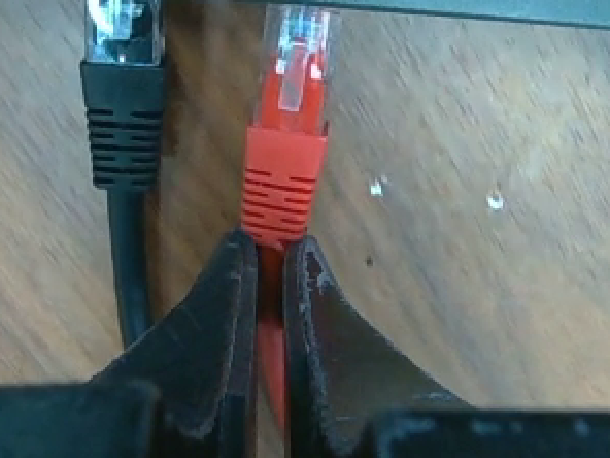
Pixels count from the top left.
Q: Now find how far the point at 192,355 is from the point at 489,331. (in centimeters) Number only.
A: 8.6
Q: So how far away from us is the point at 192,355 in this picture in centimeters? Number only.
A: 9.1
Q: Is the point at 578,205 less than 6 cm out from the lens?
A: no
